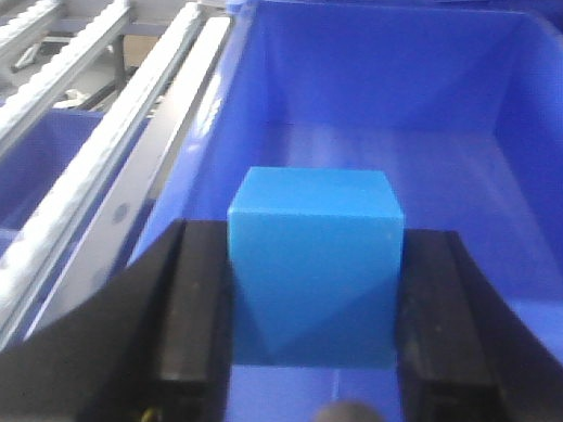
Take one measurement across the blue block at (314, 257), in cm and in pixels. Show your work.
True size ≈ 4.3 cm
Opposite edges: (311, 367), (317, 170)
Size in the image = √((317 - 311)² + (367 - 170)²) = 197 px
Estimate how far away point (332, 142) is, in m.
0.668
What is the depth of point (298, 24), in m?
0.636
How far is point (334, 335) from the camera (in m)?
0.111
